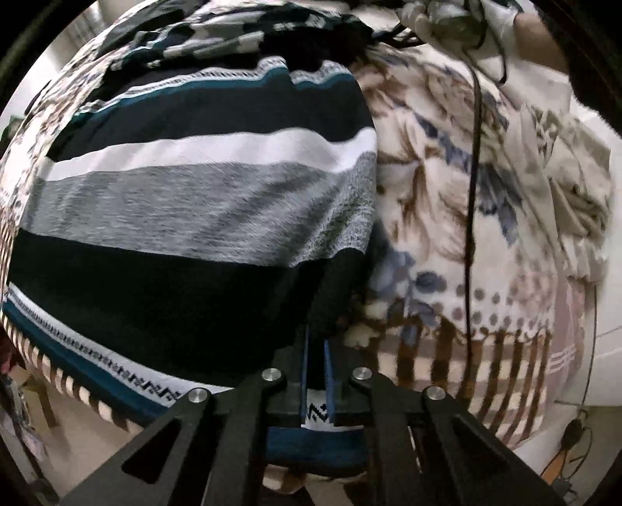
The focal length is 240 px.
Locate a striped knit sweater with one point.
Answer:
(201,202)

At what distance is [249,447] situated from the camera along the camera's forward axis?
0.04 metres

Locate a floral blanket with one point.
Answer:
(447,218)

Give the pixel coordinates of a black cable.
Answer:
(472, 195)
